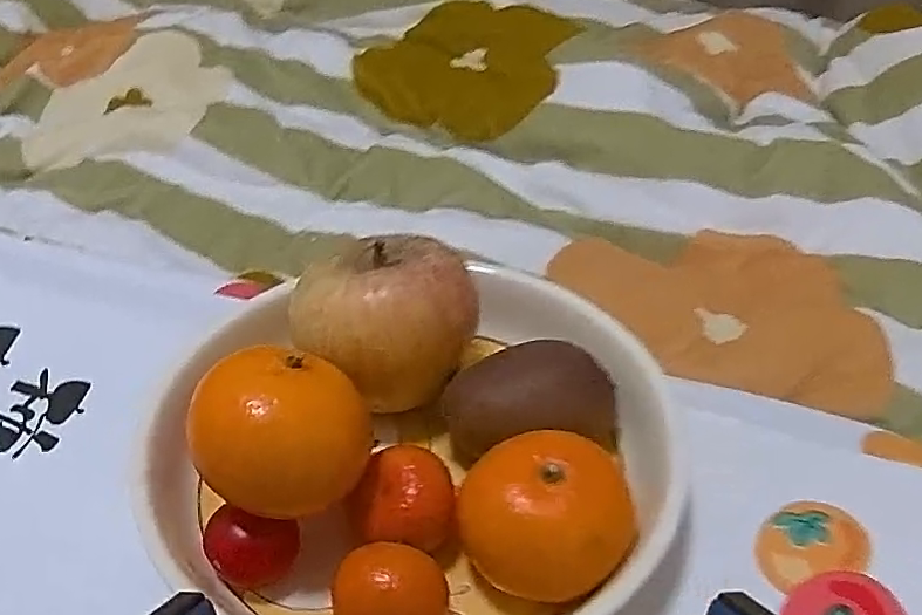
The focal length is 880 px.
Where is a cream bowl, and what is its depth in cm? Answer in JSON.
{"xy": [657, 429], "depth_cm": 31.5}
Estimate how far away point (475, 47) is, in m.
0.941
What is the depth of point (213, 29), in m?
1.026
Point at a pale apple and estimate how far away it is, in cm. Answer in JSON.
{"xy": [384, 318], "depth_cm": 31.4}
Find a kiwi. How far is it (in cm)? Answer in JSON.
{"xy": [534, 400], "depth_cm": 31.4}
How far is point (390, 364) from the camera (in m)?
0.319
